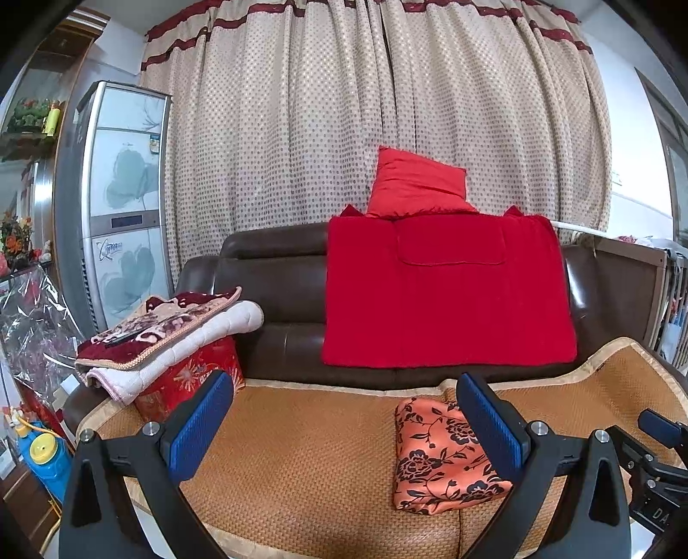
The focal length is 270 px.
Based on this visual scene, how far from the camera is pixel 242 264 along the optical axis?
95.2 cm

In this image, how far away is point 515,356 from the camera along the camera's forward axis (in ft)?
2.210

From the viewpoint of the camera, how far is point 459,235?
828mm

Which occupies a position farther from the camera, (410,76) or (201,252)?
(201,252)

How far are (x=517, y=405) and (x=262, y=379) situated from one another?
0.750 metres

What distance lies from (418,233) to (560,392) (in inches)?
27.48

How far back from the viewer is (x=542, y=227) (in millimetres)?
776

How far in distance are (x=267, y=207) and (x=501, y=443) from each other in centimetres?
117.2

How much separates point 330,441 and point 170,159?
4.611 feet

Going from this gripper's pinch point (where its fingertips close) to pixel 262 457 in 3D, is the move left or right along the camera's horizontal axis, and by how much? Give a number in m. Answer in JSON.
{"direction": "left", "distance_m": 0.166}

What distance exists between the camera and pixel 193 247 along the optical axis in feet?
3.775

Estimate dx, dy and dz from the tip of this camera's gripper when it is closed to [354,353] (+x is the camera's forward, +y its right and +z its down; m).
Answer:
(0.637, 0.033, 0.140)

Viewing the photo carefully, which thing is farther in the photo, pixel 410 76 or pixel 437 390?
pixel 410 76

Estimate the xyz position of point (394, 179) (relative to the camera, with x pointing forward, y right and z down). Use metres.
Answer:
(0.963, 0.205, -0.454)

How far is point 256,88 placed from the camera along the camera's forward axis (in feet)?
2.979

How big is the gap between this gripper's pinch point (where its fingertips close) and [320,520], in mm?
376

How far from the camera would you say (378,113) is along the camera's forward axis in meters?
0.955

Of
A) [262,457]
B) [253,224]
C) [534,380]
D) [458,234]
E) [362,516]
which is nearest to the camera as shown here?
[362,516]

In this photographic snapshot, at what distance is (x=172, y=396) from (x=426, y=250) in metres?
0.846

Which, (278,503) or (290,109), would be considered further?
(290,109)

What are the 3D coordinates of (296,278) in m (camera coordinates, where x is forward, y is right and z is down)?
(0.886, -0.158, -0.053)

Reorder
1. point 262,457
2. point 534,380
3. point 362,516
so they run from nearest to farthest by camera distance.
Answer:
point 362,516
point 262,457
point 534,380

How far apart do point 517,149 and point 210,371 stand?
1444 millimetres

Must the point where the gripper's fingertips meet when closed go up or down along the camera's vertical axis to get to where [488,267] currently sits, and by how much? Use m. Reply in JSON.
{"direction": "up", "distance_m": 0.124}

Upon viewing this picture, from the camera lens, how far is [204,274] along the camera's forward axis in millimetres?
1049

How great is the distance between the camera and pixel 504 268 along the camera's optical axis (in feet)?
2.522

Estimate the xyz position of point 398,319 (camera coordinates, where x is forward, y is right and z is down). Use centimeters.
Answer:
(78.8, 16.8, 7.7)
